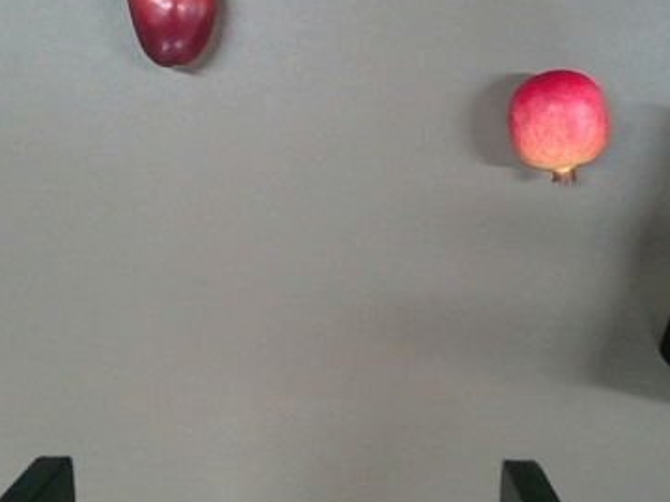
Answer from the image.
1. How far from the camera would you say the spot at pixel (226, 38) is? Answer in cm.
59.3 centimetres
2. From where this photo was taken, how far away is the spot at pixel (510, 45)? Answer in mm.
589 millimetres
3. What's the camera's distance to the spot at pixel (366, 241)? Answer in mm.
628 millimetres
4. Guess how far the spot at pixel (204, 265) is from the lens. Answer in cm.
63.6 centimetres
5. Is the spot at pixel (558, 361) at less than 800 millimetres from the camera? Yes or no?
yes
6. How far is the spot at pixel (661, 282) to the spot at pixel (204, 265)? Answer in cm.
39.9 centimetres
